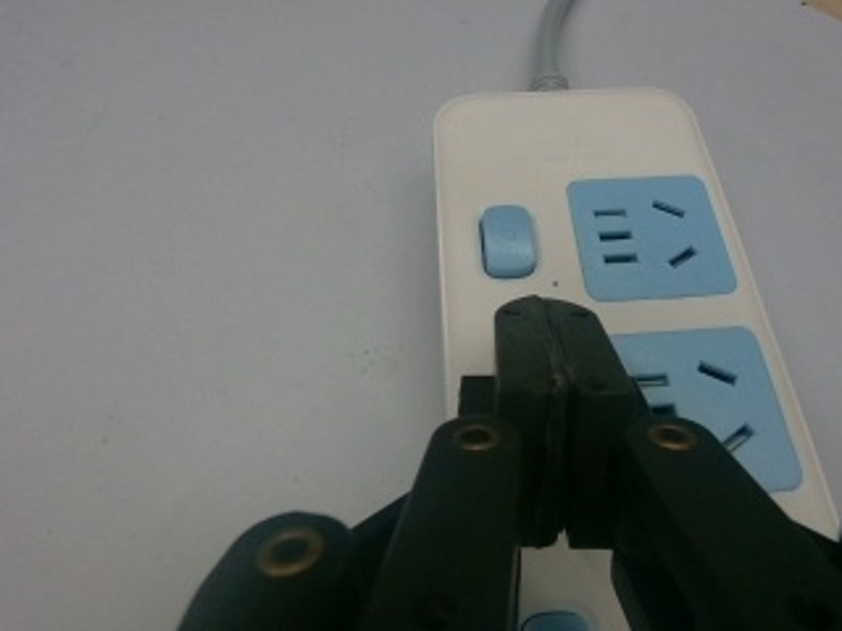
Edge to edge, the blue switch spans 1.2cm.
